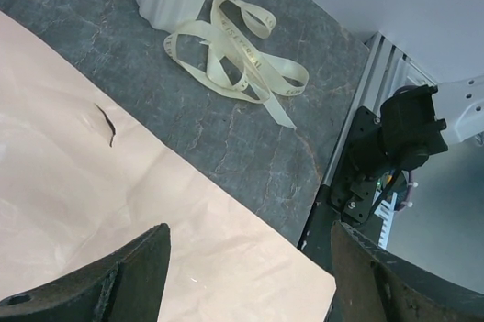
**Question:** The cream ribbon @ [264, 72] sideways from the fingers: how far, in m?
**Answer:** right by 0.017m

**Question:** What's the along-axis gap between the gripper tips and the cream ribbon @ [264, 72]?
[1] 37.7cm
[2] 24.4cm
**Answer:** 1

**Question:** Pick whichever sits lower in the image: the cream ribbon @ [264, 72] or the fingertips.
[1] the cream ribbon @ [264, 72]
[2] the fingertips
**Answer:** 2

